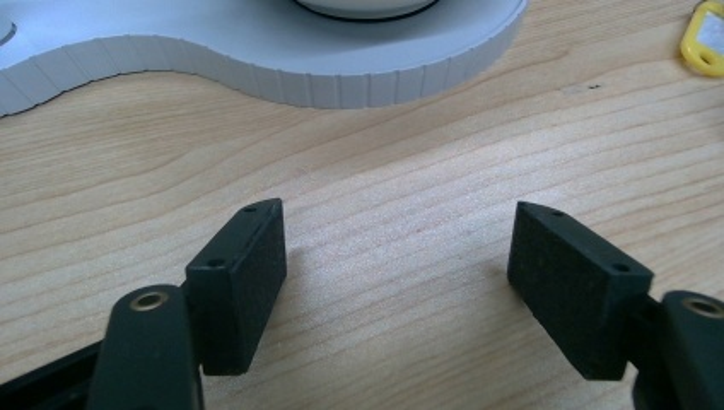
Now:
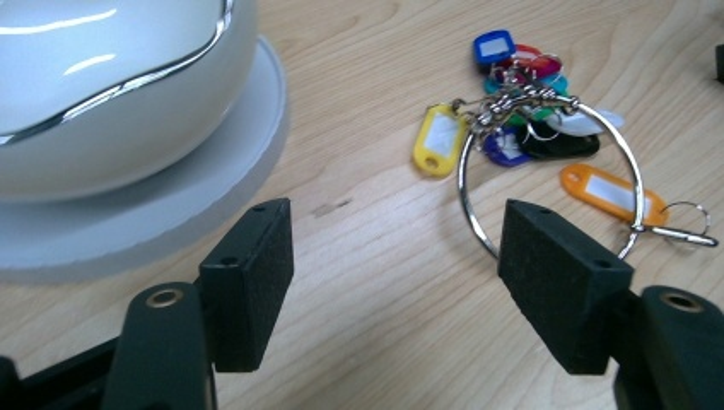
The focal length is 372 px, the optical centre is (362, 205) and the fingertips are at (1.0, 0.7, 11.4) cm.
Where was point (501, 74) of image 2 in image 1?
out of view
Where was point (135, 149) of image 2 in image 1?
out of view
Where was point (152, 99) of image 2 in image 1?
out of view
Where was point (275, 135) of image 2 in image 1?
[522, 11]
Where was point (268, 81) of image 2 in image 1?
out of view
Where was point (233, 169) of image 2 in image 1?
[472, 33]
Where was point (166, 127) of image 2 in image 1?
out of view
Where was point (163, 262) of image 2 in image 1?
[385, 110]
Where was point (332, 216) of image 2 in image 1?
[581, 96]
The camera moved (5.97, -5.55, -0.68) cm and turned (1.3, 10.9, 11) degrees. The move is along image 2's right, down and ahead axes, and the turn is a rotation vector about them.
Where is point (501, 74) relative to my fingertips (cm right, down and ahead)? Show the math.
Match in image 1: out of view, so can't triangulate
Depth ≈ 20.1 cm
Right of the camera = (x − centre x) × depth ÷ focal length = (501 − 362) × 20.1 ÷ 372 = 7.5 cm
Down from the camera = (y − centre y) × depth ÷ focal length = (74 − 205) × 20.1 ÷ 372 = -7.1 cm
Offset = (right, down, depth) − fingertips = (7.5, -7.1, 20.1) − (1.0, 0.7, 11.4) = (6.5, -7.8, 8.7) cm
Between the fingers? no
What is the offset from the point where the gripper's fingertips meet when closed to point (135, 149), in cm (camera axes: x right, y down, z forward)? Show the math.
Match in image 1: out of view, so can't triangulate
Depth ≈ 10.7 cm
Right of the camera = (x − centre x) × depth ÷ focal length = (135 − 362) × 10.7 ÷ 372 = -6.5 cm
Down from the camera = (y − centre y) × depth ÷ focal length = (149 − 205) × 10.7 ÷ 372 = -1.6 cm
Offset = (right, down, depth) − fingertips = (-6.5, -1.6, 10.7) − (1.0, 0.7, 11.4) = (-7.5, -2.3, -0.7) cm
Between the fingers? no
